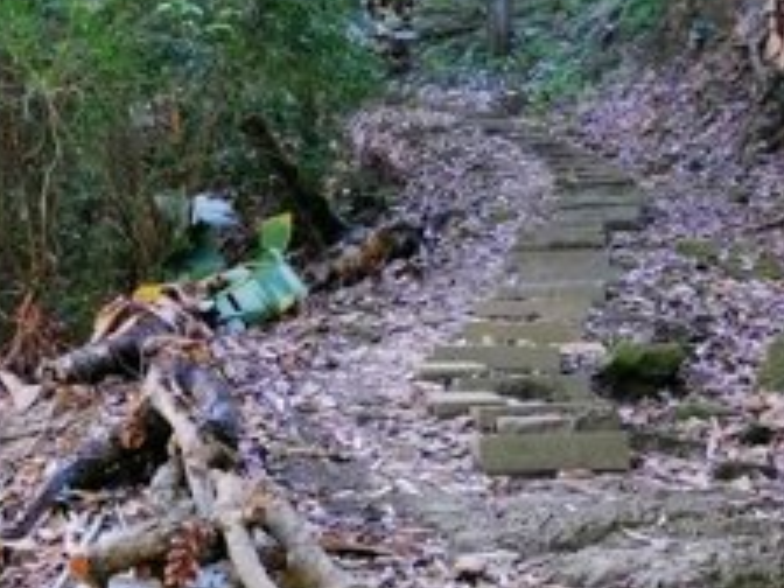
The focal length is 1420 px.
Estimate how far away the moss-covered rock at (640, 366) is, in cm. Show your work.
Edges: (596, 371), (686, 367)
Physical span ≈ 40.9 cm
Span in the image = sqrt((686 - 596)^2 + (371 - 367)^2) = 90 px
Distance from the camera = focal length * physical span / span in the image = 1420 * 40.9 / 90 = 645.3 cm
